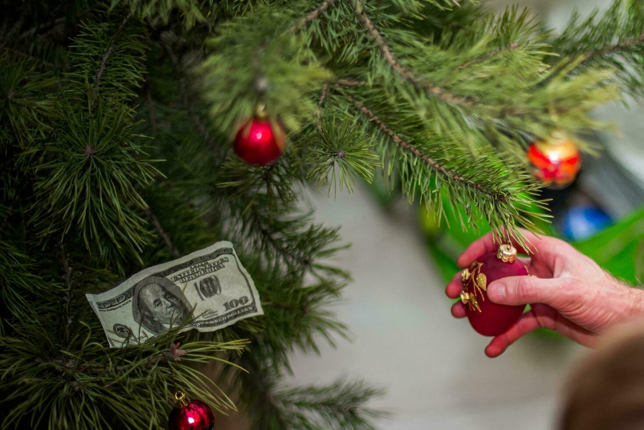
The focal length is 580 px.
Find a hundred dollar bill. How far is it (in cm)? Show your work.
Location: (179, 297)
Edges: (99, 317), (251, 279)
Size in the image = sqrt((251 - 99)^2 + (317 - 279)^2) = 157 px
Real size ≈ 13.2 cm
Depth = focal length * real size / size in the image = 580 * 13.2 / 157 = 48.8 cm
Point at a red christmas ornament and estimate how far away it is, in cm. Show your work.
Location: (478, 289)
Edges: (484, 335), (501, 245)
Size in the image = sqrt((501 - 484)^2 + (335 - 245)^2) = 92 px
Real size ≈ 8.8 cm
Depth = focal length * real size / size in the image = 580 * 8.8 / 92 = 55.5 cm
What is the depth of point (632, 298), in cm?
58.5
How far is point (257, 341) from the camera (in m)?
0.58
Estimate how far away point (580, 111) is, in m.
0.34
